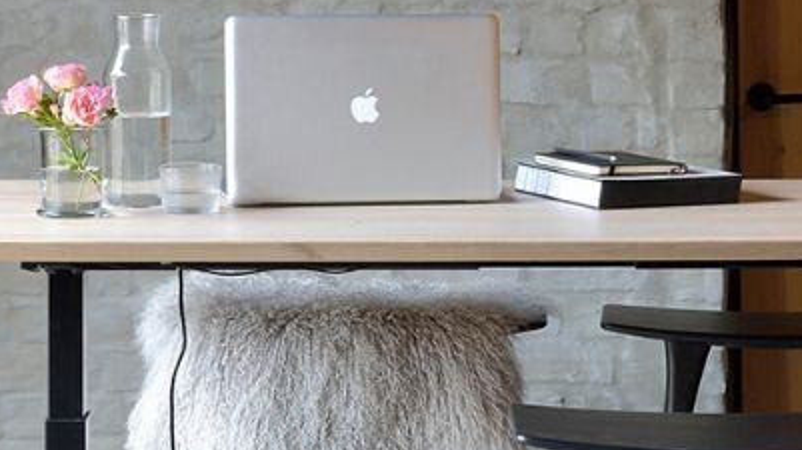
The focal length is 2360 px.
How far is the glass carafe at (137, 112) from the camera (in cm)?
302.0
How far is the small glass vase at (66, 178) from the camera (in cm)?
292.4
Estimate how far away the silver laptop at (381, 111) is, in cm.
295.3
